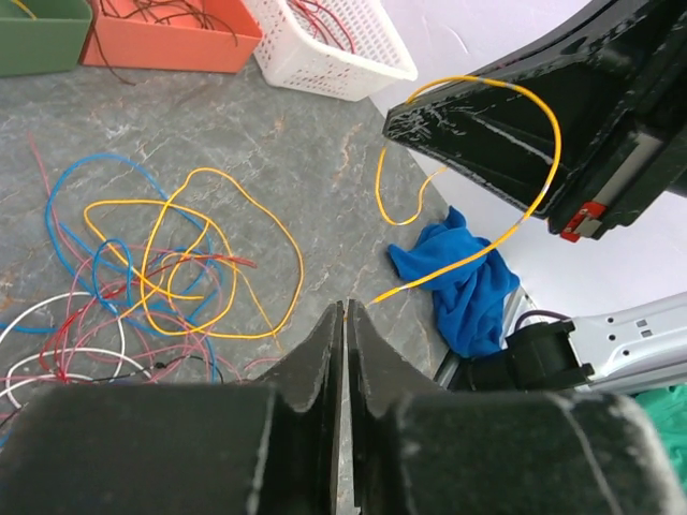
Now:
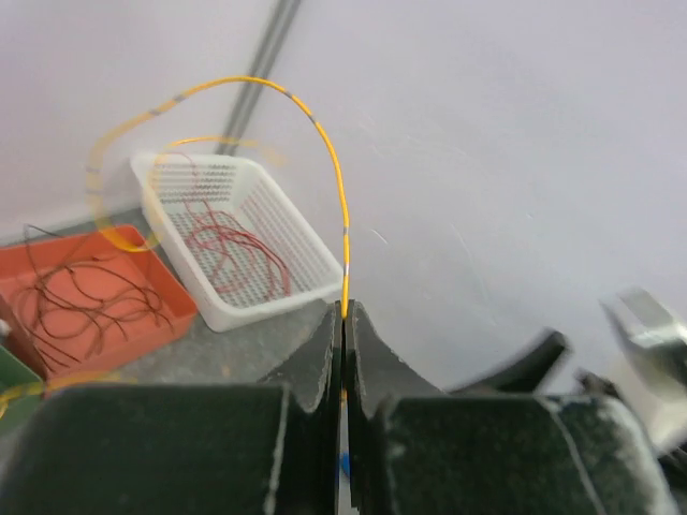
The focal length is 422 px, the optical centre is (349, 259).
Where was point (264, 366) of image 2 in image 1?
[317, 138]
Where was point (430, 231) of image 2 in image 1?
[524, 36]
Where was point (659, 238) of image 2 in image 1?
out of view
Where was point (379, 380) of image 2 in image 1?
on the gripper
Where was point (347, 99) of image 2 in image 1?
out of view
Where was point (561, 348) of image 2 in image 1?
moved
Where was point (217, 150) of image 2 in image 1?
out of view
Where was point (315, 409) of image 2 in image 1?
on the gripper
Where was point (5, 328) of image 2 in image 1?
out of view
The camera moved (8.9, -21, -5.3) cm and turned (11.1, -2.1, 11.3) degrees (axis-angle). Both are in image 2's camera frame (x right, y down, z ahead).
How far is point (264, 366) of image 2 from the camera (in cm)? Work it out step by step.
Match in image 1: (317, 138)
Lens distortion: small
Corrected for the turn = (317, 138) rotated by (-11.1, 2.1, -11.3) degrees = (319, 229)
Disparity in y = 229 - 366 = -137 px
Pixels from centre = 229 - 259 = -30 px
Depth = (focal length × move down - pixels from centre × move ahead) / disparity = (422 × (-21) - (-30) × (-5.3)) / (-137) = (-8862 - 159) / (-137) = -9021 / (-137) = 65.8 cm
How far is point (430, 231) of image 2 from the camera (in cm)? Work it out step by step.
Match in image 1: (524, 36)
Lens distortion: small
Corrected for the turn = (524, 36) rotated by (-11.1, 2.1, -11.3) degrees = (490, 101)
Disparity in y = 101 - 231 = -130 px
Pixels from centre = 101 - 259 = -158 px
Depth = (focal length × move down - pixels from centre × move ahead) / disparity = (422 × (-21) - (-158) × (-5.3)) / (-130) = (-8862 - 837.4) / (-130) = -9699.4 / (-130) = 74.6 cm
